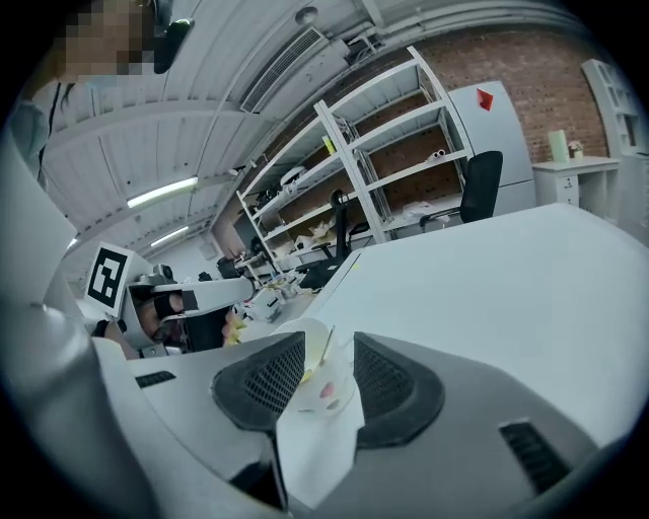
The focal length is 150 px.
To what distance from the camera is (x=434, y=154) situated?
0.869m

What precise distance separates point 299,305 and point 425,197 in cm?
218.8

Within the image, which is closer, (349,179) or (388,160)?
(388,160)

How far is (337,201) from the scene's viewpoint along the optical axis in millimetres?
1346

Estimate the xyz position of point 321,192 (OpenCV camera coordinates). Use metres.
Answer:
(-0.067, -1.037, 2.319)

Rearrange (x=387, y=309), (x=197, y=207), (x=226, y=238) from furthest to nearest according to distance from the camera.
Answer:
(x=226, y=238) > (x=197, y=207) > (x=387, y=309)

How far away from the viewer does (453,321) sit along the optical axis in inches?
6.95

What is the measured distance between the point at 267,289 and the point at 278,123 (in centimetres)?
255.5

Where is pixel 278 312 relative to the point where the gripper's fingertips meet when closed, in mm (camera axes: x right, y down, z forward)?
(-678, 743, 1963)

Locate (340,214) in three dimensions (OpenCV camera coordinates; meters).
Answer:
(0.116, -0.356, 1.237)

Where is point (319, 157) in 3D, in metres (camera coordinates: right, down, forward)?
(-0.093, -1.485, 2.043)

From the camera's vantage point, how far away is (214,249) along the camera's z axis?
17.931ft

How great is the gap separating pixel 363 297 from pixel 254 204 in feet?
10.243

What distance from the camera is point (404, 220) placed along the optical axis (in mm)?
1333

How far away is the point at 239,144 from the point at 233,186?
1.227 meters

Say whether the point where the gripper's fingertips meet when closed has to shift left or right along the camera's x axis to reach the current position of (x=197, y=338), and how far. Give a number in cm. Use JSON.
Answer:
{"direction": "left", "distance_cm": 15.0}

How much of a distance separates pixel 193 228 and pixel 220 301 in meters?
6.584

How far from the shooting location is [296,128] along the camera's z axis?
197.9 cm

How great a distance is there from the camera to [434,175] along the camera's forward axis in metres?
1.434

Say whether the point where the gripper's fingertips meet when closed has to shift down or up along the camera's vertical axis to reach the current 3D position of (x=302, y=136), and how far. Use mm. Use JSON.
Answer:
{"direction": "up", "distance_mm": 1374}

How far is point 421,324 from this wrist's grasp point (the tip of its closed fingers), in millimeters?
190

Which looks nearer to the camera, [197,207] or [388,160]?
[388,160]

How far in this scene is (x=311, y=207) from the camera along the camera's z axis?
2.556m

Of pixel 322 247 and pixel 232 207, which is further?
pixel 232 207

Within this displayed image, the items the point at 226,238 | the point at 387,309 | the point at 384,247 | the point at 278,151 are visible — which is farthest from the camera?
the point at 226,238

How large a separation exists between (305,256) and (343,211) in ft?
6.626

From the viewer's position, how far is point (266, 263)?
4.065m
